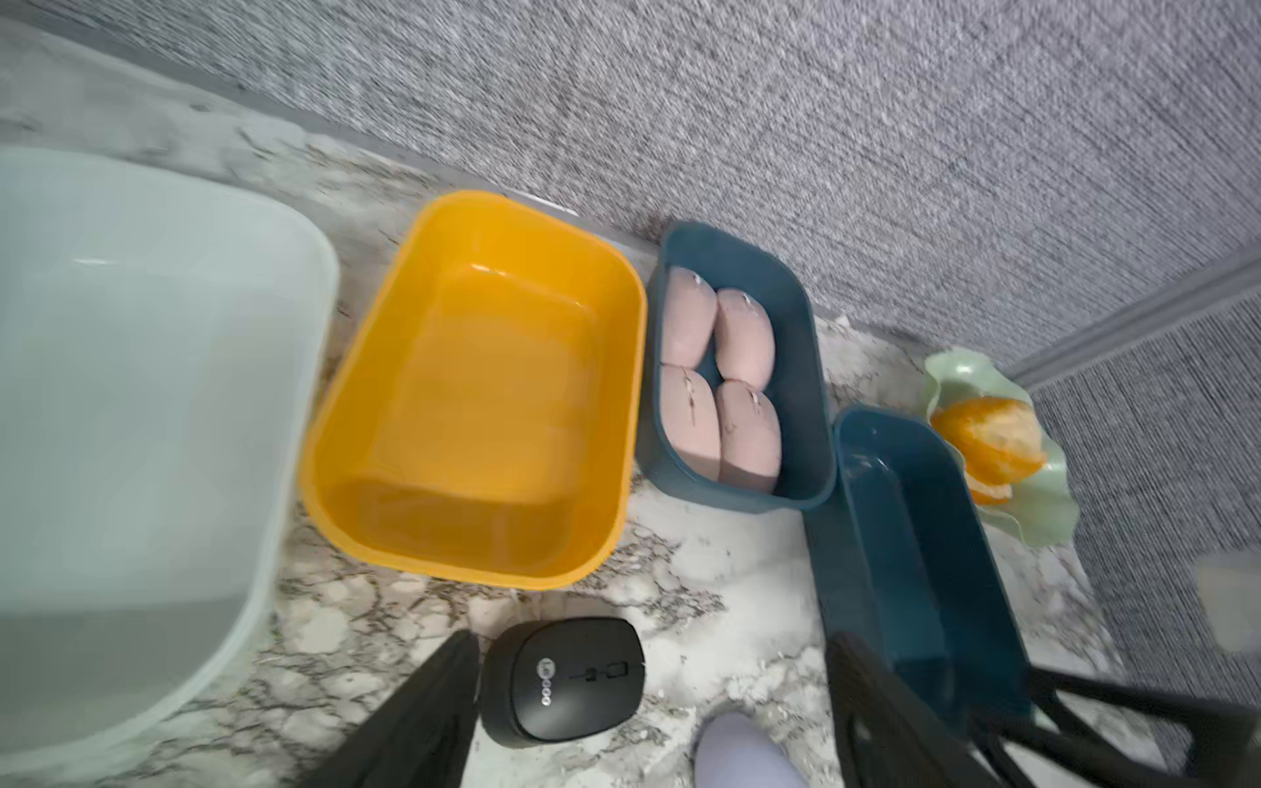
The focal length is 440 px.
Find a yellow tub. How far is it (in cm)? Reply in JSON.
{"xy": [470, 441], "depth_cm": 29.3}
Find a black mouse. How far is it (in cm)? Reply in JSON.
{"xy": [562, 671], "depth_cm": 23.7}
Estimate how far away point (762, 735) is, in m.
0.280
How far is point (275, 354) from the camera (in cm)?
26.6
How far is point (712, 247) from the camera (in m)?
0.405
